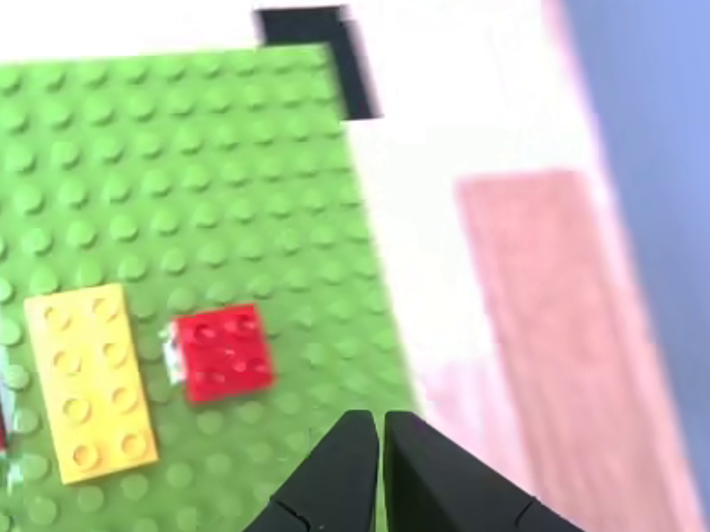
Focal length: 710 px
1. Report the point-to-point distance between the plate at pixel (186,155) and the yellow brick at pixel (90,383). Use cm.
Best guess: 10.2 centimetres.
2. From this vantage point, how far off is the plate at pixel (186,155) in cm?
Maybe 29.0 centimetres.
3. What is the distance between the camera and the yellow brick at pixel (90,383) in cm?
24.1 centimetres.
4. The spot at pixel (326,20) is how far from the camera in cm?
33.2 centimetres.
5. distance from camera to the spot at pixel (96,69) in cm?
That's 28.2 centimetres.
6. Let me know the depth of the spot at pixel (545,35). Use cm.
Approximately 37.8 centimetres.
